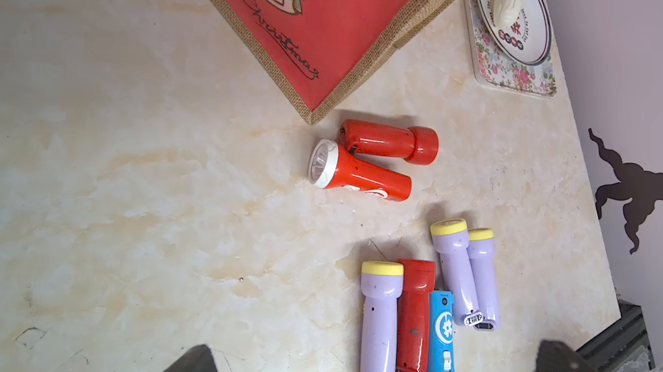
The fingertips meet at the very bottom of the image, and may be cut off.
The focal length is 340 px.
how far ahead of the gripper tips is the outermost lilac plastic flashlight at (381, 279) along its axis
Roughly 20.4 centimeters.
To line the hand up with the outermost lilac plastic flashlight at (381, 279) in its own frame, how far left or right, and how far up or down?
Move 0.8 centimeters right and 15.9 centimeters down.
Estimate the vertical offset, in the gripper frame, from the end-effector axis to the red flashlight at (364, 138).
It's 4.8 centimeters down.
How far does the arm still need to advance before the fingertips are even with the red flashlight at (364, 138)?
Roughly 29.2 centimeters.
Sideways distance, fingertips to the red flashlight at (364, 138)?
1.0 centimeters left or so.
